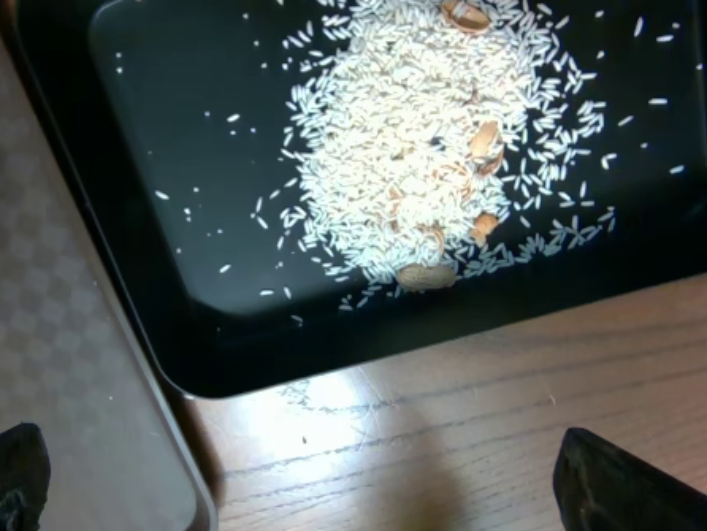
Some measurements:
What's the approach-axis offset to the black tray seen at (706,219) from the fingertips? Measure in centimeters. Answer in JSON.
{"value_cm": 15.6}

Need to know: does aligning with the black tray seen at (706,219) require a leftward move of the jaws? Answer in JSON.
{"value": false}

